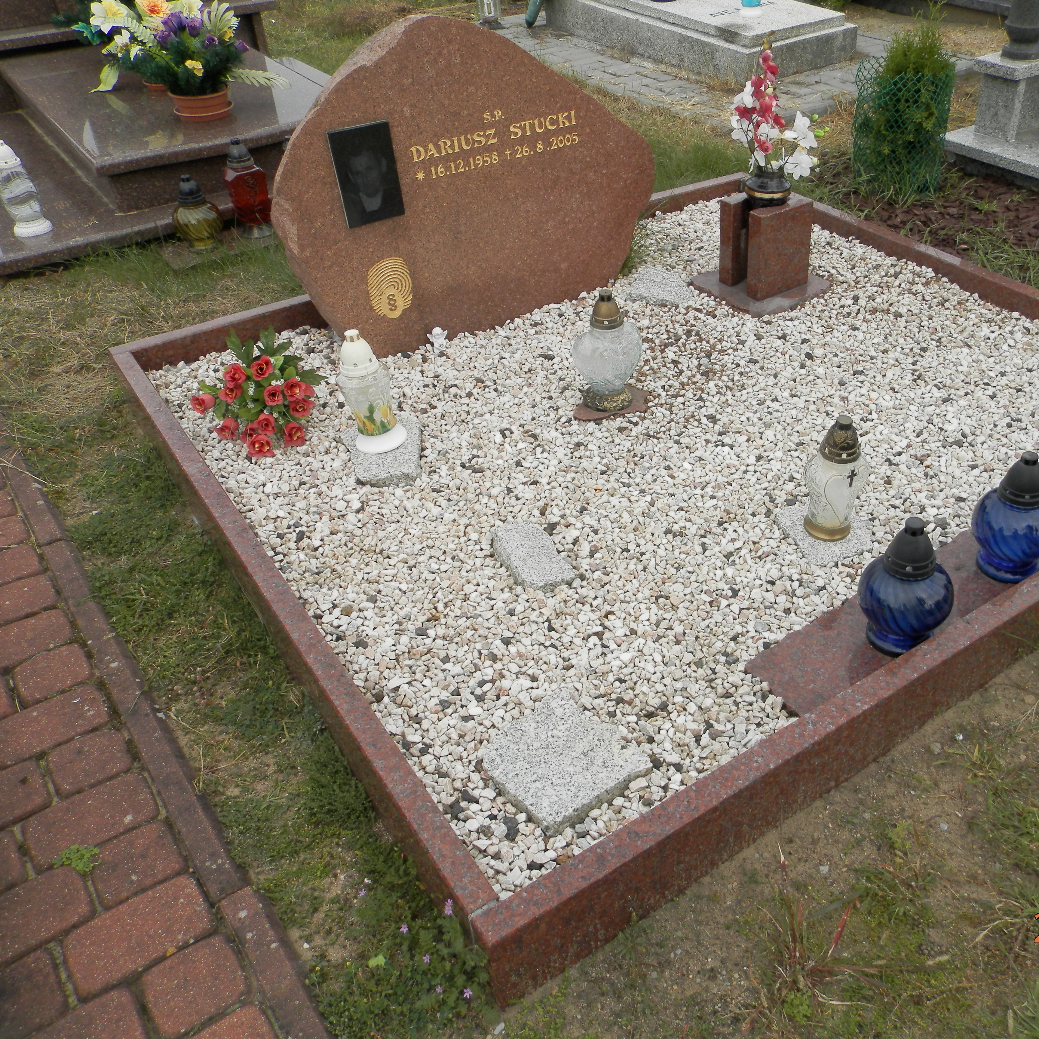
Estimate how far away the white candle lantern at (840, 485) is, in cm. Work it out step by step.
Opposite edges: (852, 419), (813, 537)
Actual span: about 22.2 cm
Span in pixels = sqrt((852 - 813)^2 + (537 - 419)^2) = 124 px
Focal length: about 1000 px
Distance = focal length * actual span / span in pixels = 1000 * 22.2 / 124 = 179.0 cm
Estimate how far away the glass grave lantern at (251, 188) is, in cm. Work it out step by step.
Opposite edges: (231, 140), (266, 236)
Actual span: about 33.1 cm
Span in pixels = sqrt((266 - 231)^2 + (236 - 140)^2) = 102 px
Distance = focal length * actual span / span in pixels = 1000 * 33.1 / 102 = 324.5 cm
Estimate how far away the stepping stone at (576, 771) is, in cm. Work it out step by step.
Opposite edges: (512, 802), (615, 725)
Actual span: about 18.8 cm
Span in pixels = sqrt((615 - 512)^2 + (802 - 725)^2) = 129 px
Distance = focal length * actual span / span in pixels = 1000 * 18.8 / 129 = 145.7 cm
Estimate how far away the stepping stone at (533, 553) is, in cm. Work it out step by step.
Opposite edges: (503, 526), (555, 586)
Actual span: about 14.7 cm
Span in pixels = sqrt((555 - 503)^2 + (586 - 526)^2) = 79 px
Distance = focal length * actual span / span in pixels = 1000 * 14.7 / 79 = 186.1 cm
